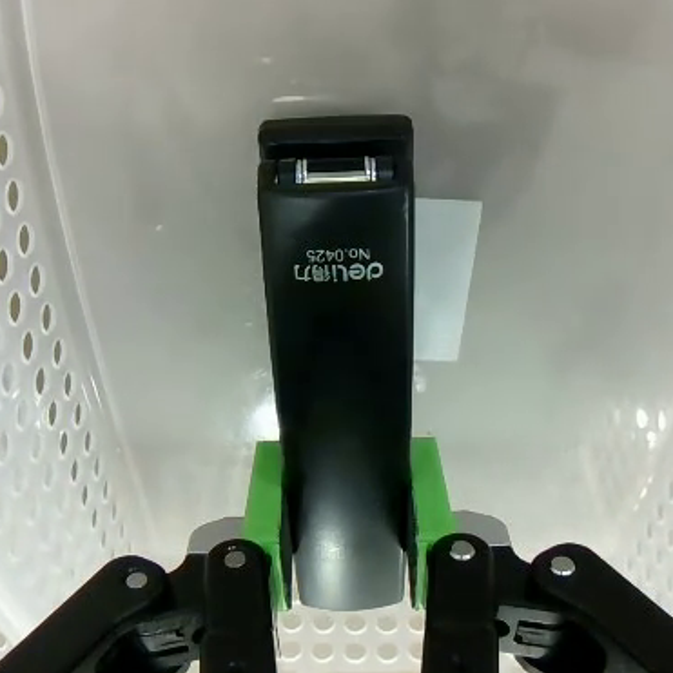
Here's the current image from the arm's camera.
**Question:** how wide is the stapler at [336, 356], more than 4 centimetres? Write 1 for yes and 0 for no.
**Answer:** 0

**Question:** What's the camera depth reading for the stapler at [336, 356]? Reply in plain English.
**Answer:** The depth is 11.6 centimetres.

